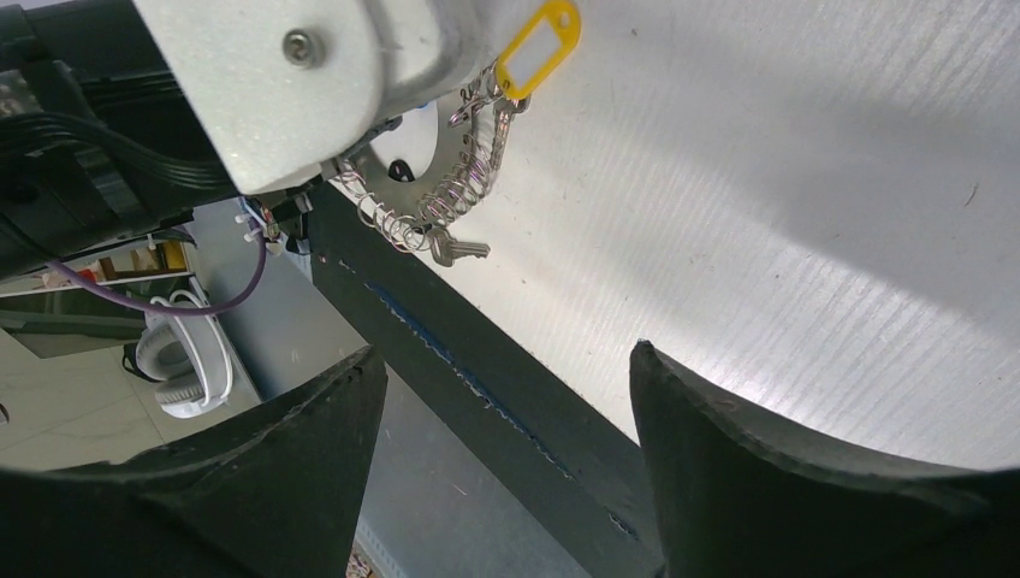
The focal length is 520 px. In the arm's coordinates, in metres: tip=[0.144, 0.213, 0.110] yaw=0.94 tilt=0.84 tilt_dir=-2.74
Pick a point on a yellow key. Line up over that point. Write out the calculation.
Yellow key: at (543, 42)
Where the gripper would land: (671, 257)
Error right in the image ≈ -0.069 m
Error up in the image ≈ 0.077 m
Image right, in the arm's axes = (cos(yaw), sin(yaw)) = (cos(0.94), sin(0.94)) = (0.590, 0.808)
Image up, in the arm's axes = (-sin(yaw), cos(yaw)) = (-0.808, 0.590)
Move = error right · image right + error up · image up = -0.069 · (0.590, 0.808) + 0.077 · (-0.808, 0.590) = (-0.103, -0.010) m
Goal = tip + move = (0.144, 0.213) + (-0.103, -0.010) = (0.041, 0.203) m
Distance to move = √((-0.103)² + (-0.010)²) = 0.103 m
Lined up already (within 0.02 m)? 0.103 ≥ 0.02, so no
